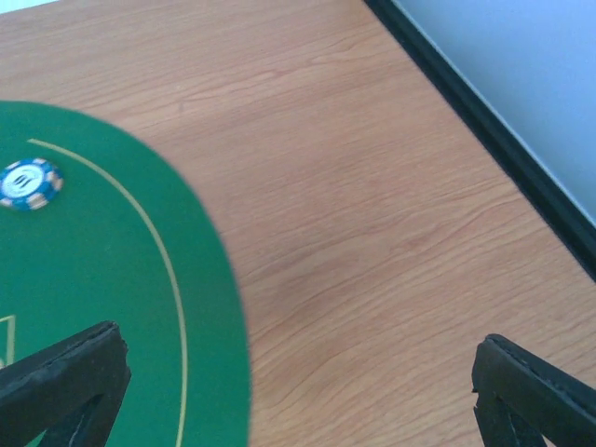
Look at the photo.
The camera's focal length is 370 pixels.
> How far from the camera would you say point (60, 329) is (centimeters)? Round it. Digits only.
22
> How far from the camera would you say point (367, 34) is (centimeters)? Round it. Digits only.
35
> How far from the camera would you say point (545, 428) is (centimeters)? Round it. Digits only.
6
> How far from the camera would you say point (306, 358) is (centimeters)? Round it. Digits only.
21
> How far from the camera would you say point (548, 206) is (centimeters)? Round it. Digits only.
27
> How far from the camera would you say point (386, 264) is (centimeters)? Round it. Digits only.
24
